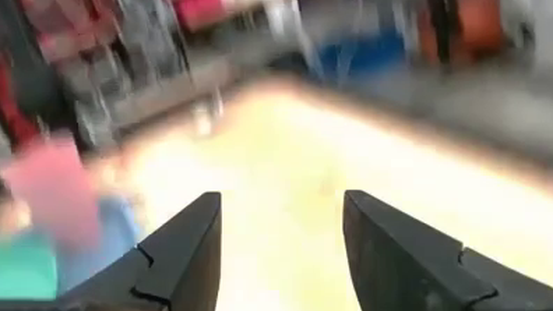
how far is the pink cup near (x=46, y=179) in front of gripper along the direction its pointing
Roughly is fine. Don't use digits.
Thirty centimetres

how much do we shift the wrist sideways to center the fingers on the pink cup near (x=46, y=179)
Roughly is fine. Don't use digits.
Left twenty centimetres

